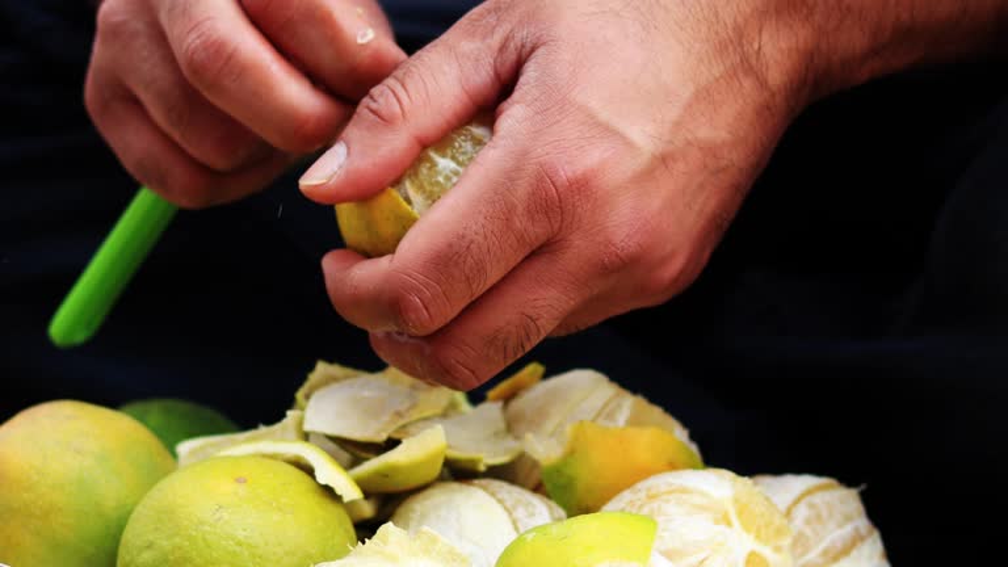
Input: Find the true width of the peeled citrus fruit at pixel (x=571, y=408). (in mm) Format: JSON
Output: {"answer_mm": 53}
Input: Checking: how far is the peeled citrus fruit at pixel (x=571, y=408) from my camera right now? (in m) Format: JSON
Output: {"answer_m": 0.589}
